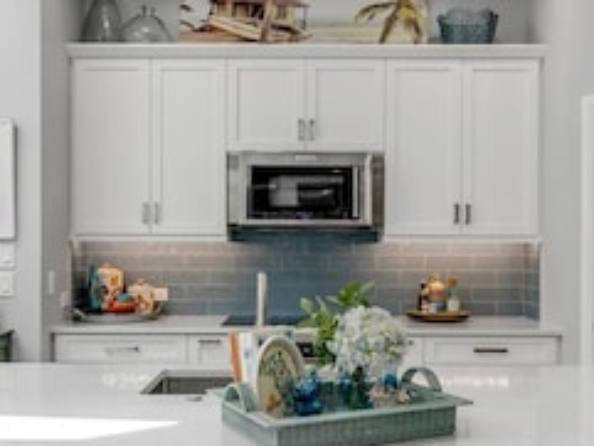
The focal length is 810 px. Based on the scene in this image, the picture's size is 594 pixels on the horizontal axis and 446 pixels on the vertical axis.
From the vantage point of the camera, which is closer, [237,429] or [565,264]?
[237,429]

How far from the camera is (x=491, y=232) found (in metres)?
4.61

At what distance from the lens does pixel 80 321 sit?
4543 millimetres

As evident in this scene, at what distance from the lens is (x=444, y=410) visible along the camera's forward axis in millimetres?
1941

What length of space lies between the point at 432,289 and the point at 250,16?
1.97 meters

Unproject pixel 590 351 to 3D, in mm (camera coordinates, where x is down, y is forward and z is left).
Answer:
(652, 4078, -1488)

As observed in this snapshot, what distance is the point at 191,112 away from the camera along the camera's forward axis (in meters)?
4.63

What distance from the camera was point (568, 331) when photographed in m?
4.22

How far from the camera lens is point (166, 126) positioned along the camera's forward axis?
4.63 m

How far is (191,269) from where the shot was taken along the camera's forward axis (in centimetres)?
493

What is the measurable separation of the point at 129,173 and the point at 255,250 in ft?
2.90

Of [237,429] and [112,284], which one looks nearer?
[237,429]

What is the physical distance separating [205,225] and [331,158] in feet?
2.66

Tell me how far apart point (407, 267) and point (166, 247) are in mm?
1477

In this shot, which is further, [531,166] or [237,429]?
[531,166]

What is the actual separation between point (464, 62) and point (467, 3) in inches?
21.6

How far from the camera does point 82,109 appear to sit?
462 cm

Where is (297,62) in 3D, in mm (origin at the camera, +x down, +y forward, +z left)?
(-912, 4638, -1)

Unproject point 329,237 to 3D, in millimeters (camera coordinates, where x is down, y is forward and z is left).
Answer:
(92, 4898, -196)

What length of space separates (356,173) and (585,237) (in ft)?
4.12

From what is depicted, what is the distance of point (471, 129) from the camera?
4621 millimetres
